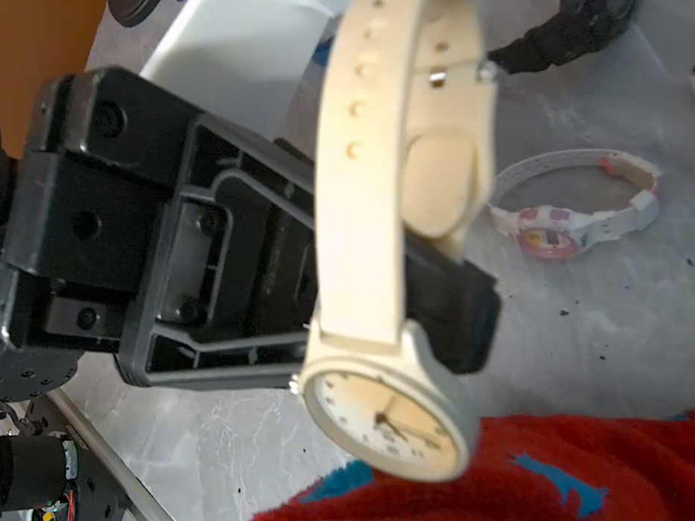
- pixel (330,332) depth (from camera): 8.1cm.
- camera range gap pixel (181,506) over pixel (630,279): 10.4cm.
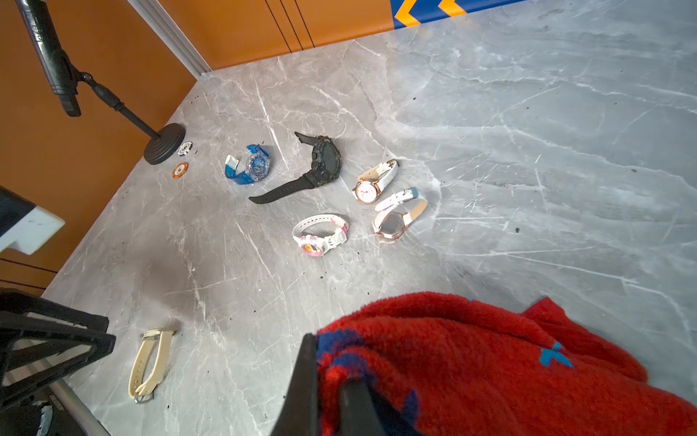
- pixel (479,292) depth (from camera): 22.7cm.
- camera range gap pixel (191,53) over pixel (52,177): 21.3cm.
